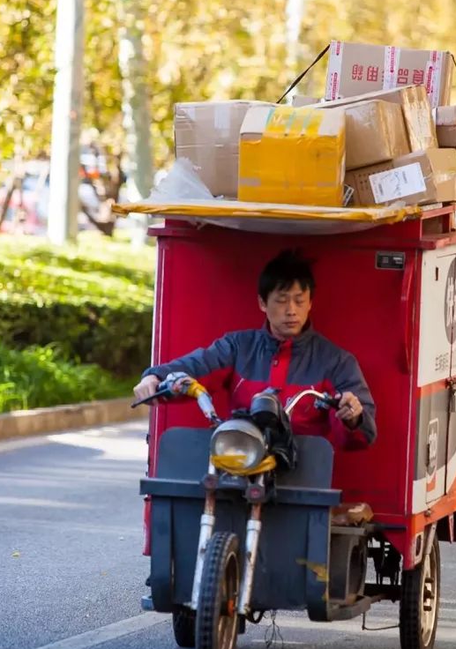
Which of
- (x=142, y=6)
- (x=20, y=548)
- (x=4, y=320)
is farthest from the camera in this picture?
(x=142, y=6)

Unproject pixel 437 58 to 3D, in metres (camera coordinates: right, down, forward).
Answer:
(0.90, -1.14, 14.58)

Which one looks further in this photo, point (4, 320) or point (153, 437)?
point (4, 320)

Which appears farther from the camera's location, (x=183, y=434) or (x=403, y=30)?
(x=403, y=30)

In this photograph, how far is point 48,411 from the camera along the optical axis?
26532 mm

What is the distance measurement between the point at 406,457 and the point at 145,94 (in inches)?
1064

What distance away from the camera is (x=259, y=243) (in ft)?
43.2

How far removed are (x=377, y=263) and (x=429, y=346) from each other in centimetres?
43

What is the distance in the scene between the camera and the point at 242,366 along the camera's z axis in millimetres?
12599

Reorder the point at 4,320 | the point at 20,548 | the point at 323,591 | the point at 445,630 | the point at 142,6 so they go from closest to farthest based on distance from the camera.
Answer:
the point at 323,591, the point at 445,630, the point at 20,548, the point at 4,320, the point at 142,6

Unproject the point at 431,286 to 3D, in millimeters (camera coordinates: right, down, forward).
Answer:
(782, -147, 13034)

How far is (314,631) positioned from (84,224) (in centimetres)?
5985

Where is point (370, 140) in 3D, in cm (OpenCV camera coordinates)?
(53, -69, 1279)

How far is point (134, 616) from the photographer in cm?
1445

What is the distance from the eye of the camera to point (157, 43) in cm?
4423

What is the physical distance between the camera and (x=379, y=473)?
12864 millimetres

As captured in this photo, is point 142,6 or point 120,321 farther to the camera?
point 142,6

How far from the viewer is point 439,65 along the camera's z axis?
1461 centimetres

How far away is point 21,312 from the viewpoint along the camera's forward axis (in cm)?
2886

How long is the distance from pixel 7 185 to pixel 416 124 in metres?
37.0

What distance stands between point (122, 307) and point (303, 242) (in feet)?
56.5

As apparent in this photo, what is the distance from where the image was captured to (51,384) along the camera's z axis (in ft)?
90.1

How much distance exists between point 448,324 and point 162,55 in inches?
1224
